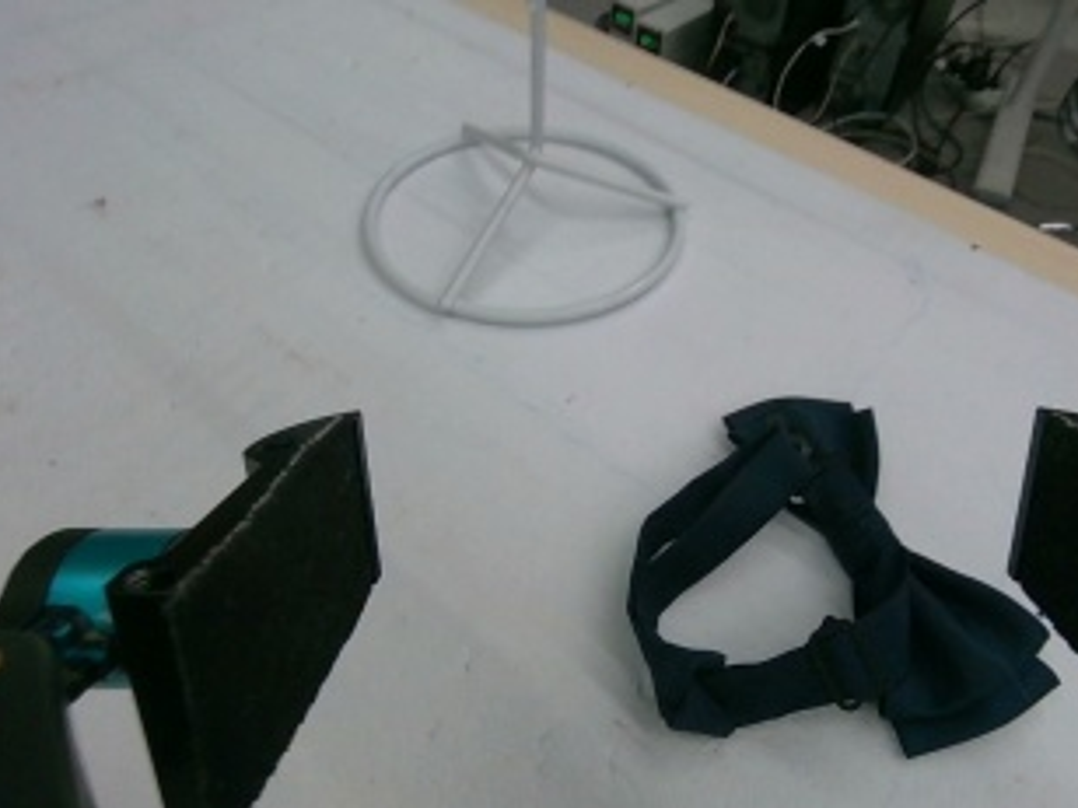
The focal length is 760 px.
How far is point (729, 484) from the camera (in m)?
0.22
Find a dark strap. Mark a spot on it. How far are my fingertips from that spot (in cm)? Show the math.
Where the fingertips would meet: pixel (671, 463), depth ≈ 11.2 cm
Dark strap: pixel (936, 648), depth ≈ 20.6 cm
Forward = object depth - fingertip depth = 20.6 - 11.2 = 9.4 cm
Right of the fingertips ≈ 7.9 cm
Down from the fingertips ≈ 5.6 cm
Straight-line distance = √(forward² + right² + down²) = √(9.4² + 7.9² + 5.6²) = 13.5 cm
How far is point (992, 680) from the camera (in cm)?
20.0
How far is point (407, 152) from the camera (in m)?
0.36
